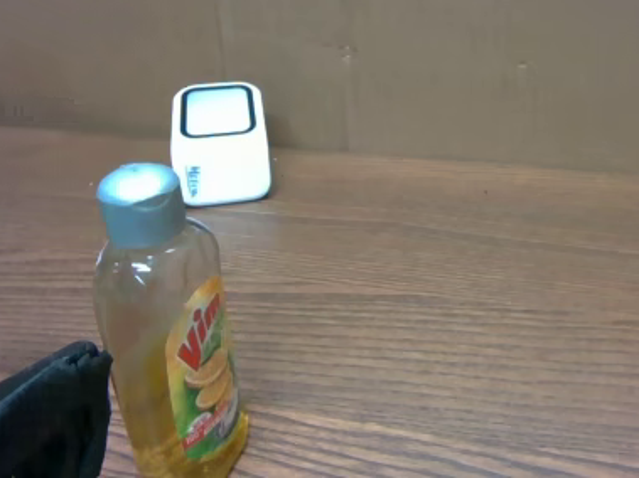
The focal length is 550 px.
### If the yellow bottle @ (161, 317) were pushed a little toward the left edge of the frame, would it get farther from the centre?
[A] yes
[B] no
A

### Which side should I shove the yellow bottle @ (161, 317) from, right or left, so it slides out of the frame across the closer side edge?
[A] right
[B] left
A

